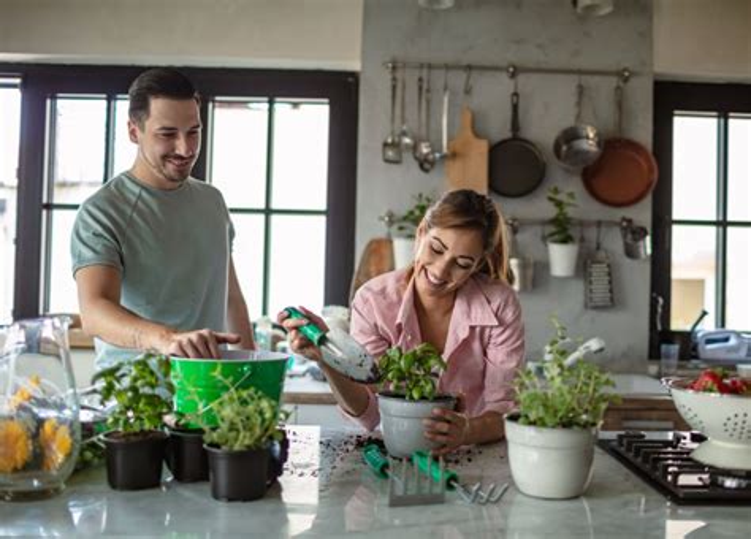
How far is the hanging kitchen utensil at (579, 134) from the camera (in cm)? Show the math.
Endpoints: (583, 85), (554, 157)
Actual size ≈ 31.3 cm
Size in the image = sqrt((583 - 554)^2 + (157 - 85)^2) = 78 px
Focal length ≈ 820 px
Depth = focal length * actual size / size in the image = 820 * 31.3 / 78 = 329.1 cm
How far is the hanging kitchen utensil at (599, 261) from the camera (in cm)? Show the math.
Endpoints: (599, 222), (599, 309)
Actual size ≈ 36.0 cm
Size in the image = 309 - 222 = 87 px
Depth = focal length * actual size / size in the image = 820 * 36.0 / 87 = 339.3 cm
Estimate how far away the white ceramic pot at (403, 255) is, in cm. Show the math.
Endpoints: (403, 237), (403, 268)
Actual size ≈ 12.6 cm
Size in the image = 268 - 237 = 31 px
Depth = focal length * actual size / size in the image = 820 * 12.6 / 31 = 333.3 cm
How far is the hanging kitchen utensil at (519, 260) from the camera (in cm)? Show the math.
Endpoints: (513, 218), (525, 291)
Actual size ≈ 30.1 cm
Size in the image = sqrt((525 - 513)^2 + (291 - 218)^2) = 74 px
Depth = focal length * actual size / size in the image = 820 * 30.1 / 74 = 333.5 cm
